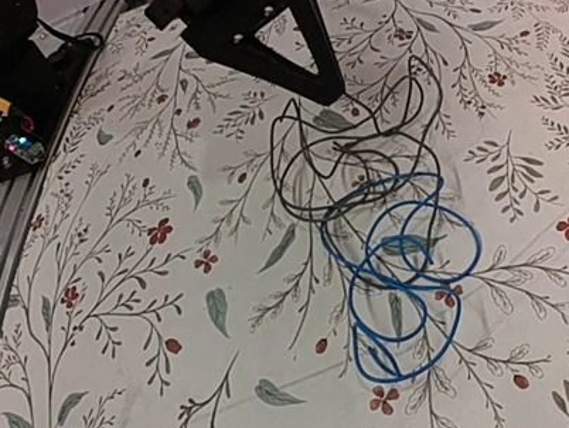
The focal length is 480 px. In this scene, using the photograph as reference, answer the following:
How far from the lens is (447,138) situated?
0.28 metres

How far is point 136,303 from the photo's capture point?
28.2 cm

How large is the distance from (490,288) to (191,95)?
0.913ft

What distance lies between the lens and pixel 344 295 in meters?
0.25

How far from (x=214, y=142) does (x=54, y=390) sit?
20.0cm

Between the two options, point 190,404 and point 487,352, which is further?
point 190,404

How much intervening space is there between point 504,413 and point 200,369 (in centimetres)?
15.4

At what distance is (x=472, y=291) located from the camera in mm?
225

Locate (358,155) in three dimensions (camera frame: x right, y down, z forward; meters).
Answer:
(0.046, -0.037, 0.297)

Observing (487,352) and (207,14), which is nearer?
(487,352)

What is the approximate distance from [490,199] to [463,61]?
0.13 meters

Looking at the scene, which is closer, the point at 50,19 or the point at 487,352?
the point at 487,352

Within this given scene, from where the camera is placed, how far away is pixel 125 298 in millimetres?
287

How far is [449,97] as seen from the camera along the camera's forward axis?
1.002 feet

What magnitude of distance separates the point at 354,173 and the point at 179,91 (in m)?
0.19

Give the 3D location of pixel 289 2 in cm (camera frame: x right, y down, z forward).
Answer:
(0.1, -10.7, 22.9)

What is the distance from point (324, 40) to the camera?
0.24m

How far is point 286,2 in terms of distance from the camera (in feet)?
0.75

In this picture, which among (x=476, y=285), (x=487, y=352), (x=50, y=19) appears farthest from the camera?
(x=50, y=19)

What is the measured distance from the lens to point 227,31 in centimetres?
23.6

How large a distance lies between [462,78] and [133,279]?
0.844 feet

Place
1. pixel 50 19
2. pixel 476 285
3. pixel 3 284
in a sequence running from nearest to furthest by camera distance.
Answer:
pixel 476 285
pixel 3 284
pixel 50 19

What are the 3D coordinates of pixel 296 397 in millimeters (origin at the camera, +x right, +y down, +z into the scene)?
(5, 88, 221)
